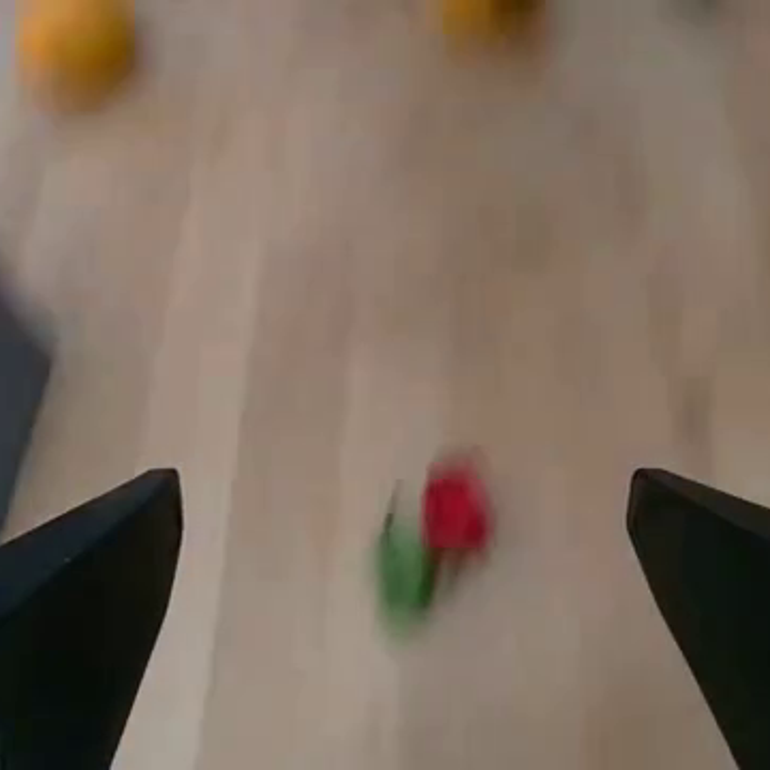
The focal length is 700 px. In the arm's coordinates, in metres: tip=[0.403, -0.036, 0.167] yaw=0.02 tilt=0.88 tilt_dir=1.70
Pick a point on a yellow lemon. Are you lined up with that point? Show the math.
Yellow lemon: pixel (99, 52)
Spot straight below the gripper: (438, 672)
Offset right in the picture ≈ -0.176 m
Offset up in the picture ≈ 0.345 m
Picture right, in the arm's axes = (cos(yaw), sin(yaw)) = (cos(0.02), sin(0.02)) = (1.000, 0.020)
Picture up, in the arm's axes = (-sin(yaw), cos(yaw)) = (-0.020, 1.000)
Move = offset right · picture right + offset up · picture up = -0.176 · (1.000, 0.020) + 0.345 · (-0.020, 1.000) = (-0.183, 0.341) m
New position = tip + move = (0.403, -0.036) + (-0.183, 0.341) = (0.220, 0.305) m
Length of the move = √((-0.183)² + 0.341²) = 0.387 m
Lined up (within 0.02 m)? 0.387 ≥ 0.02, so no
